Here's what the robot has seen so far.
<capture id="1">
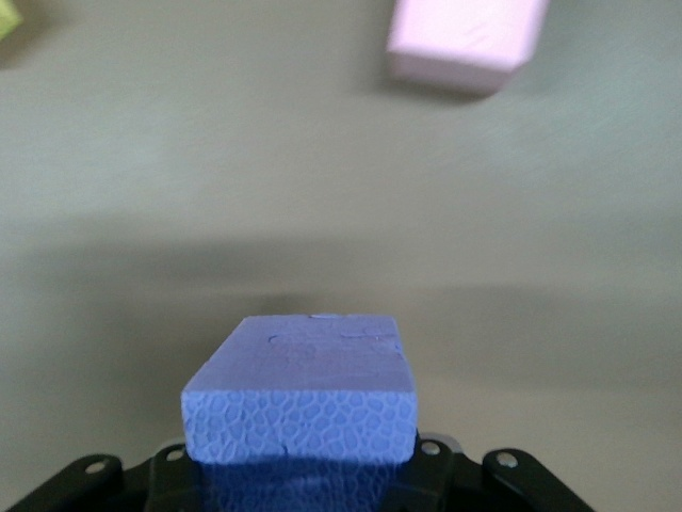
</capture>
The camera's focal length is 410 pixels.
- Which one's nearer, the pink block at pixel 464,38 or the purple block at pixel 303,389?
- The purple block
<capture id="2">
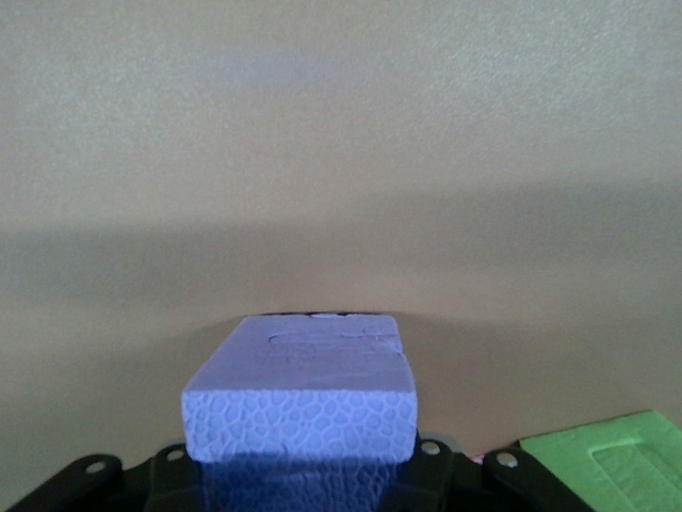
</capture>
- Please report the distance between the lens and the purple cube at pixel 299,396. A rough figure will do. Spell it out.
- Ten centimetres
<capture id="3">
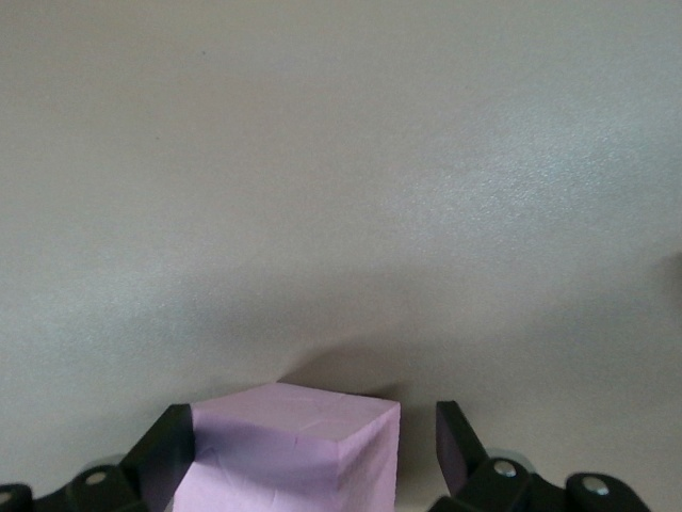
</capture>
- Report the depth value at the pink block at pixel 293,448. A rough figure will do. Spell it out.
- Thirteen centimetres
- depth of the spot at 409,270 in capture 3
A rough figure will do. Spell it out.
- Nineteen centimetres
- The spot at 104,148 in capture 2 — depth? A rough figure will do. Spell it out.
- Fifteen centimetres
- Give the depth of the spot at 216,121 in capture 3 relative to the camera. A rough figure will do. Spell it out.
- Twenty centimetres
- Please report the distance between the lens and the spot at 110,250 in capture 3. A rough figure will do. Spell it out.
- Twenty-one centimetres
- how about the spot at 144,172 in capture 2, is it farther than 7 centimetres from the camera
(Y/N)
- Y
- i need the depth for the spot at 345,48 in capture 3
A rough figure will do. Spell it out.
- Nineteen centimetres
